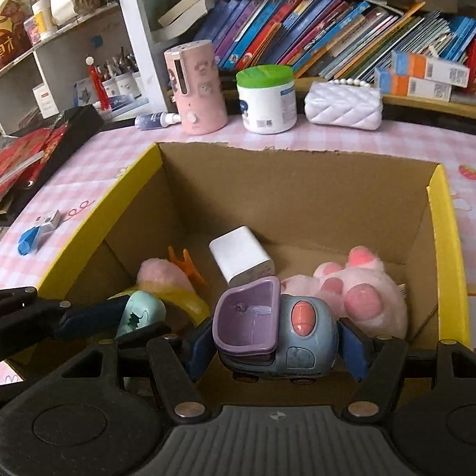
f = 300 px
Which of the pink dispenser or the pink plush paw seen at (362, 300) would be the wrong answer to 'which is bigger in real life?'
the pink plush paw

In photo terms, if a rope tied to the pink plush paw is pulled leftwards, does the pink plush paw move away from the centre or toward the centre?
toward the centre

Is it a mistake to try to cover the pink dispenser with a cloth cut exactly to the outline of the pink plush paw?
yes

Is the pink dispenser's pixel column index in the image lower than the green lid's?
yes

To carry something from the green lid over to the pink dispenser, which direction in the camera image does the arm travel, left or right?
left

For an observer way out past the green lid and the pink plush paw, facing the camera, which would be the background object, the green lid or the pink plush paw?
the pink plush paw

